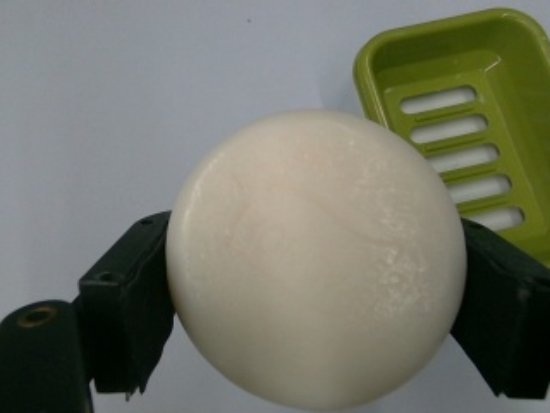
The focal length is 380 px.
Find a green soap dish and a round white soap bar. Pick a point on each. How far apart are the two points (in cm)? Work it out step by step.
Green soap dish: at (461, 81), depth ≈ 20.0 cm
Round white soap bar: at (317, 245), depth ≈ 7.1 cm
Difference across the image ≈ 12.0 cm
Depth difference = 20.0 − 7.1 = 12.9 cm
Straight-line distance = √(difference across the image² + depth difference²) = √(12.0² + 12.9²) = 17.6 cm
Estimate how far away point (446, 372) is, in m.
0.175
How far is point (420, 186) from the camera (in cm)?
7.4
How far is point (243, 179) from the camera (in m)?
0.075
